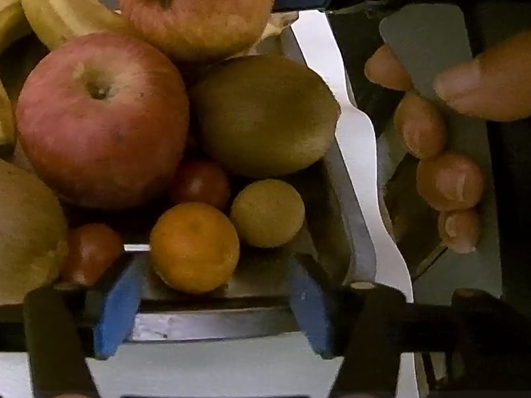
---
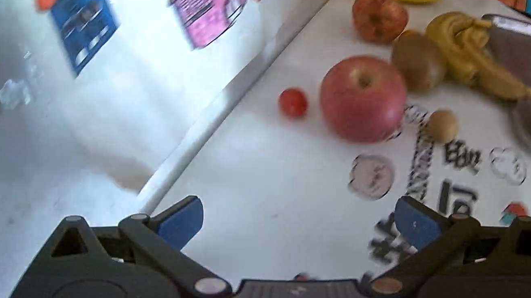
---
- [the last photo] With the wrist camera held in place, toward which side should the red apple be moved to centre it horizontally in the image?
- Left
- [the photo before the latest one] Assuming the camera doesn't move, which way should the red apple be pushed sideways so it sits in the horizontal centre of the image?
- Right
